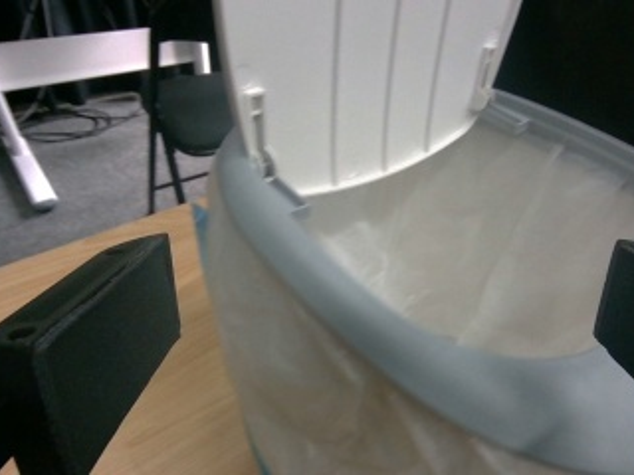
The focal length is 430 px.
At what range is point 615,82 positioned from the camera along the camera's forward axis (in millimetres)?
1099

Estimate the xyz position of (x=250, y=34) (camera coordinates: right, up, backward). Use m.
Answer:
(-0.022, 0.068, -0.144)

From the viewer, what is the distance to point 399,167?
22.8 cm

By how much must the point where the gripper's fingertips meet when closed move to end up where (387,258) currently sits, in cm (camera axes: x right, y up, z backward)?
(3.4, -0.8, -20.1)

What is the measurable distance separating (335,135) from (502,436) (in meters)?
0.14

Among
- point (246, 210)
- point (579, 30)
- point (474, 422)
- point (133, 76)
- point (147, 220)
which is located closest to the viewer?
point (474, 422)

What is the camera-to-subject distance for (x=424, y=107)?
0.717 ft

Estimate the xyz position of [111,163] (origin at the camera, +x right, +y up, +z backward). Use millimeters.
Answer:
(-800, 292, -1739)

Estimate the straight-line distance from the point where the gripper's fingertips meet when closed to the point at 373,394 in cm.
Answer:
3.5

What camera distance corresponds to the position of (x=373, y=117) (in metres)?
0.20

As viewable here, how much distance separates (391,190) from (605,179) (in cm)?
12.1

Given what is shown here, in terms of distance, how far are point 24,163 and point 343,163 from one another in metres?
1.81

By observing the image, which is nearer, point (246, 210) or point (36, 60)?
point (246, 210)

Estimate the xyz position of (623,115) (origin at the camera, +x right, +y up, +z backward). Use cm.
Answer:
(82.8, 33.1, -110.0)

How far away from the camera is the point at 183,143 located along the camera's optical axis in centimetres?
104.3

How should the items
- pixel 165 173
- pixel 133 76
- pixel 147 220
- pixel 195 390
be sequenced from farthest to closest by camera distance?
pixel 133 76 → pixel 165 173 → pixel 147 220 → pixel 195 390

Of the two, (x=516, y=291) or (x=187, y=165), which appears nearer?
(x=516, y=291)

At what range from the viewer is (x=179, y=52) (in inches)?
74.58

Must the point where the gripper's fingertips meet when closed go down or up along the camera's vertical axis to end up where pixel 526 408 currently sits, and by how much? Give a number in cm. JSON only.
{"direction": "down", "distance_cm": 3.4}

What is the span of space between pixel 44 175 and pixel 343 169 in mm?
1781

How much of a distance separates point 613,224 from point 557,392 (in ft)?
0.51

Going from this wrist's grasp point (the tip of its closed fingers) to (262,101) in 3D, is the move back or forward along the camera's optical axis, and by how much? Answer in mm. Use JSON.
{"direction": "forward", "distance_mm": 46}

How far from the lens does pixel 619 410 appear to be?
9.8 centimetres

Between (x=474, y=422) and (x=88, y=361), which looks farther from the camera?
(x=474, y=422)

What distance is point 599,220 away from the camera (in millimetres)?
220

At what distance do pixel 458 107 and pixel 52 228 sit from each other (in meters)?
1.53

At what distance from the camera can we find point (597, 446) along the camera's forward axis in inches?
3.74
